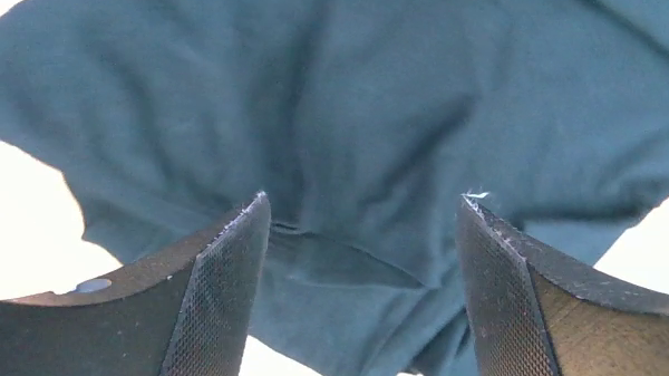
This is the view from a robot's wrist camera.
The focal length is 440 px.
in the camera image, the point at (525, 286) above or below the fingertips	below
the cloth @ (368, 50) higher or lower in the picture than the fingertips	higher
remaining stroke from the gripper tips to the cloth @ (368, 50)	3.9 in
